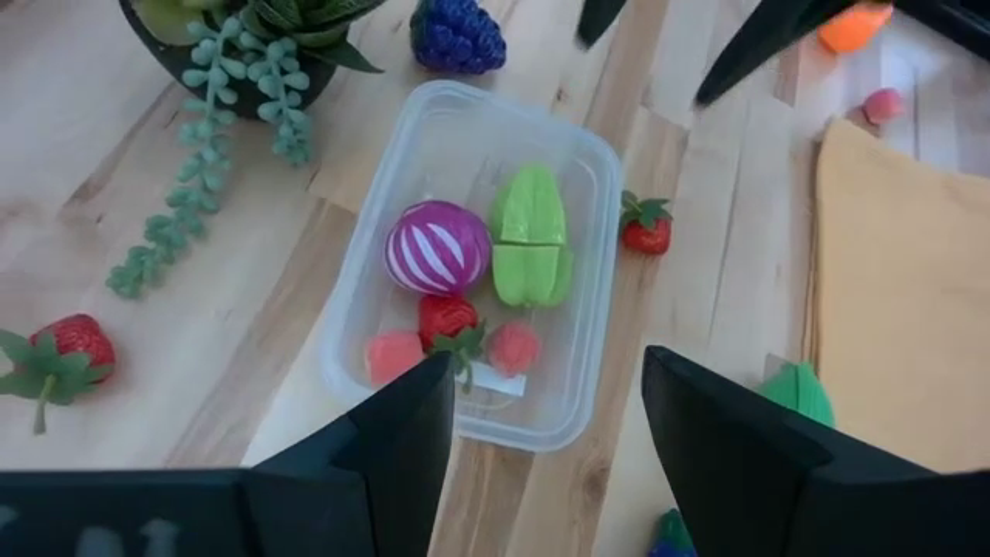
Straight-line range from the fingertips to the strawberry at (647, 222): 0.213 m.
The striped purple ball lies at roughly 0.234 m from the camera.
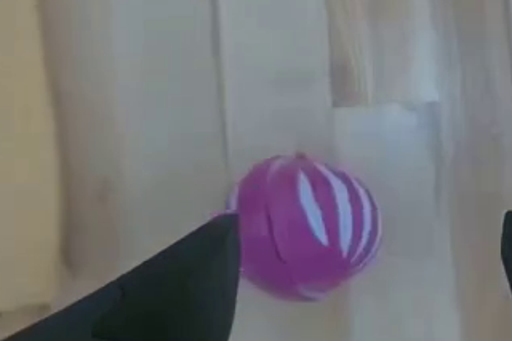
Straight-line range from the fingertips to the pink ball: 0.055 m.
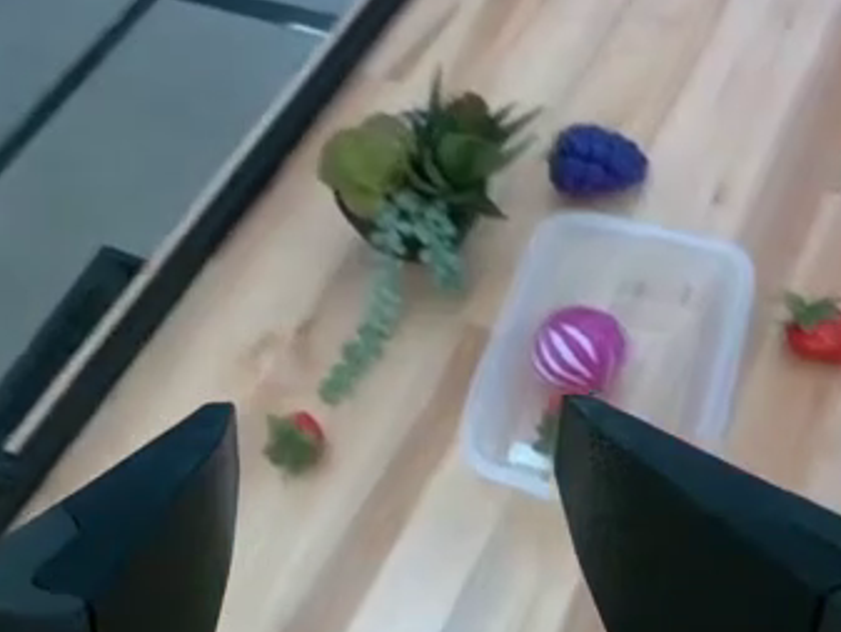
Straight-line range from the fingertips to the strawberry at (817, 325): 0.419 m.
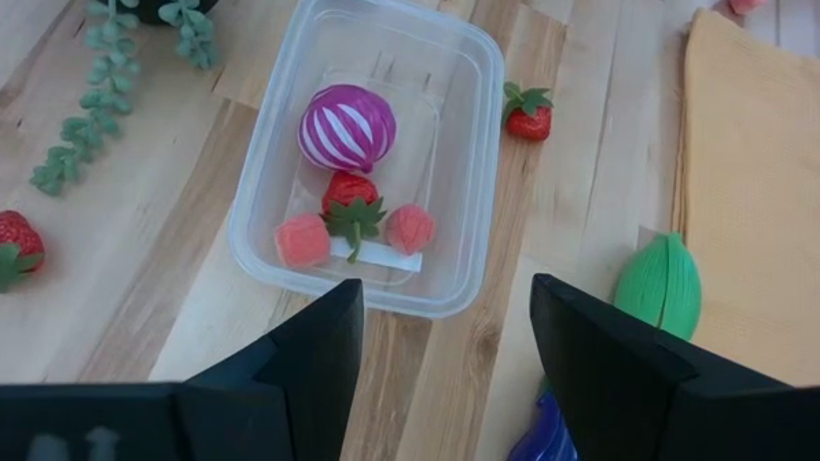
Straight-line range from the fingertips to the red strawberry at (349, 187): 0.139 m.
